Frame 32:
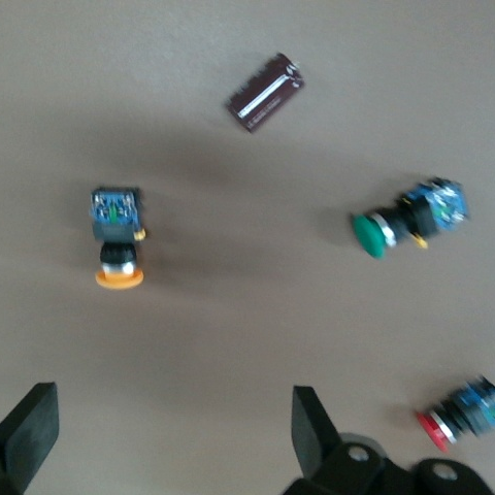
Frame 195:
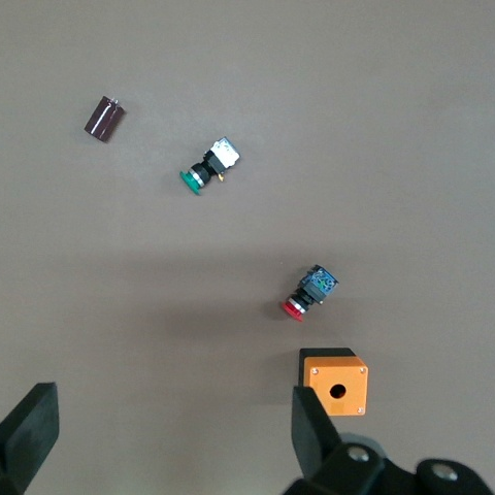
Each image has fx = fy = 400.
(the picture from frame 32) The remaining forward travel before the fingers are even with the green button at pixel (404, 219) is 15.6 centimeters.
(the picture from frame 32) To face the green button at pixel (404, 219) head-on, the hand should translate 17.0 centimeters right and 6.6 centimeters up.
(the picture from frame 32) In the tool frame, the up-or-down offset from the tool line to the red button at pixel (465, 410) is 12.0 centimeters down.
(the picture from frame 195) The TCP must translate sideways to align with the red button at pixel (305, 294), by 15.4 centimeters right.
